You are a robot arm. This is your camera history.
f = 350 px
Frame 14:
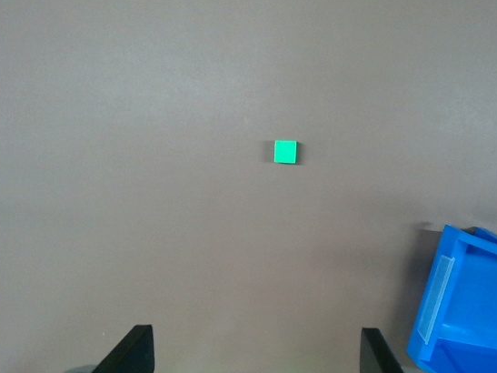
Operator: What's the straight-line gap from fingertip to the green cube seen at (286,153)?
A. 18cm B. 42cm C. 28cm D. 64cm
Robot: B. 42cm
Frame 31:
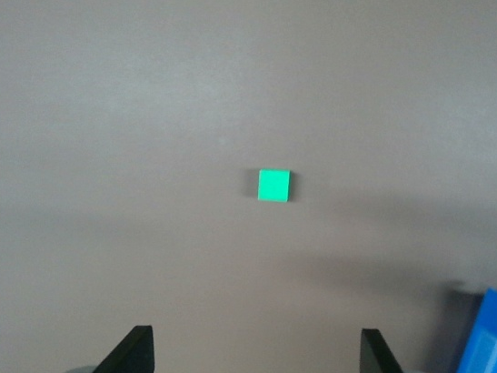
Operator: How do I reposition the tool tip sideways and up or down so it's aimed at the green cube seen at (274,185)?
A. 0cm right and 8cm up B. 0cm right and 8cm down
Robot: A. 0cm right and 8cm up
